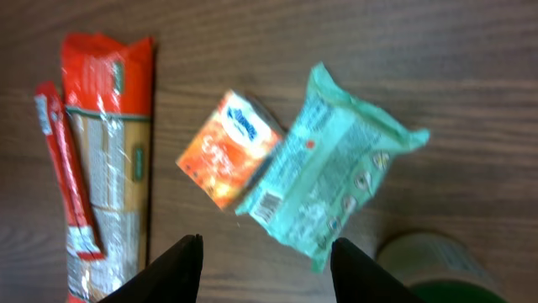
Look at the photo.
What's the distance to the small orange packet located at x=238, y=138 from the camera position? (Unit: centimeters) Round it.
I'd say 19 centimeters.
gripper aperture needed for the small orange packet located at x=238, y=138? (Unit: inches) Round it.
Something like 2 inches.
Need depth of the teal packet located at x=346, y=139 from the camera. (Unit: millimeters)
170 millimeters, roughly.
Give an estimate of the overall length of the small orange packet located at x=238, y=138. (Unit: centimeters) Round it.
I'd say 8 centimeters.
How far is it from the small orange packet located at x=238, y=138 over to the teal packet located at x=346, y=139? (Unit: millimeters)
About 72 millimeters.
